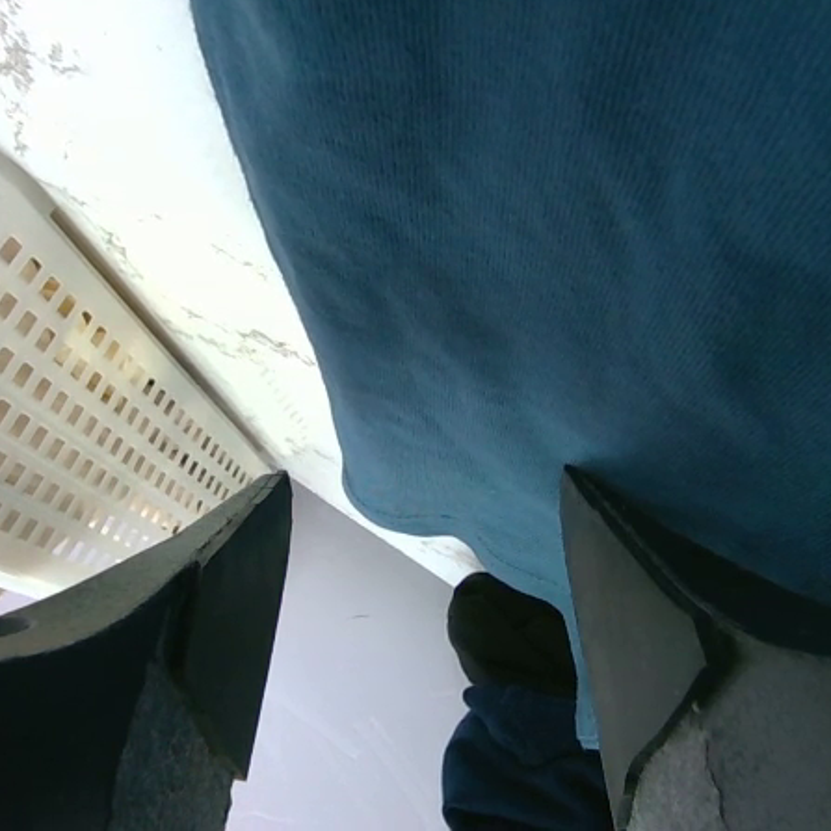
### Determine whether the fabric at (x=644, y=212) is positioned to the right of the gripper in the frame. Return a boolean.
true

